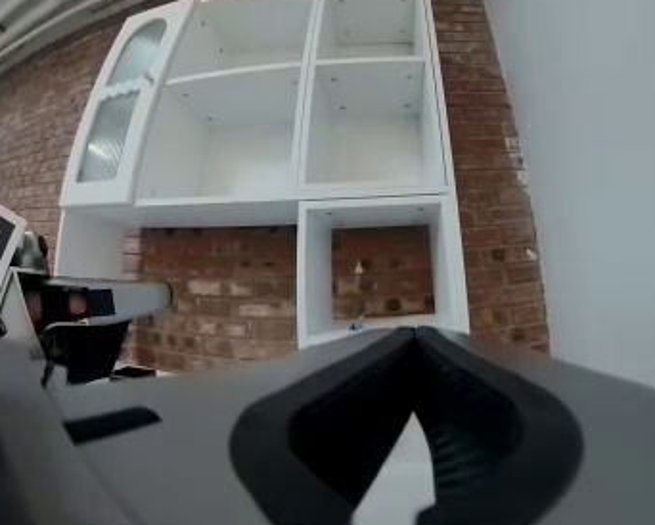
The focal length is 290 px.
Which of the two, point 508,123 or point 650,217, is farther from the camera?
point 508,123

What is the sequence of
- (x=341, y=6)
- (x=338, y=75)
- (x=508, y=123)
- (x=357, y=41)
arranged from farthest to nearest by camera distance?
(x=357, y=41) → (x=508, y=123) → (x=341, y=6) → (x=338, y=75)

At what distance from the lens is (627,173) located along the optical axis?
30.9cm

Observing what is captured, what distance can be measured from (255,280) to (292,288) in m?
0.113

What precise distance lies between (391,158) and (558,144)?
1.479 ft

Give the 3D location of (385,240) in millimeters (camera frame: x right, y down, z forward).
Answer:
(160, -59, 803)

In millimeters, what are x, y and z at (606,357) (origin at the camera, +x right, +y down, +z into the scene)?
(546, 240, 432)

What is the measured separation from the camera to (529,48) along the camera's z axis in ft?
1.734

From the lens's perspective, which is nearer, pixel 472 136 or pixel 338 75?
pixel 338 75

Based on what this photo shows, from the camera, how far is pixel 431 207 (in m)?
0.526

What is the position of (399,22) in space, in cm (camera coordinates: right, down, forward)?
(18.1, -73.2, 67.5)

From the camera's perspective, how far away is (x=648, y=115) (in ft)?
0.749

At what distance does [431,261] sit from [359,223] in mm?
243

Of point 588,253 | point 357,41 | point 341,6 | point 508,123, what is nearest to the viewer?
point 588,253

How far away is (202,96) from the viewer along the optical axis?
0.712 m

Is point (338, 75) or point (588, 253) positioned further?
point (338, 75)

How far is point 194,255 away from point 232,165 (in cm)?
30.6

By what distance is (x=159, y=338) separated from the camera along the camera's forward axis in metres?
0.960

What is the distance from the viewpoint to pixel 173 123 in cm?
72.0

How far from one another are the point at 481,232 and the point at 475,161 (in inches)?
8.72

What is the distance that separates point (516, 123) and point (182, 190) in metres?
1.036

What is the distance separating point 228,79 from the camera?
638 millimetres

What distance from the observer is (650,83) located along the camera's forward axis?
0.666ft
